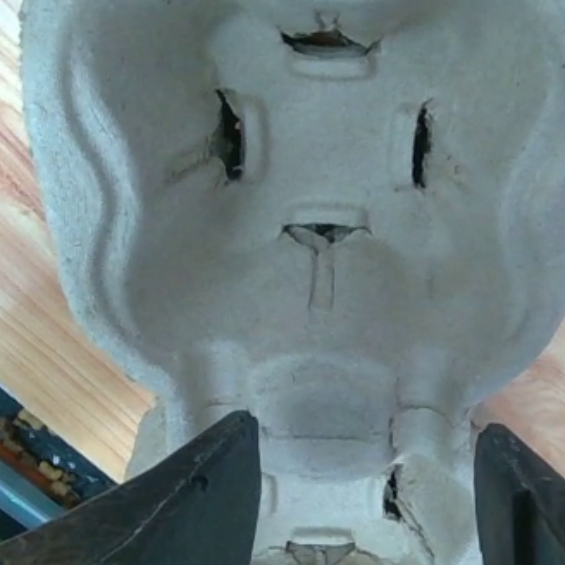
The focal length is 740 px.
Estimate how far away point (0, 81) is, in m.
0.203
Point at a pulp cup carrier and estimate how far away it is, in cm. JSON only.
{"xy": [317, 195], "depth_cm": 18.1}
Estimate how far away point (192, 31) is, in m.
0.153
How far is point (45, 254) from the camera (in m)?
0.230
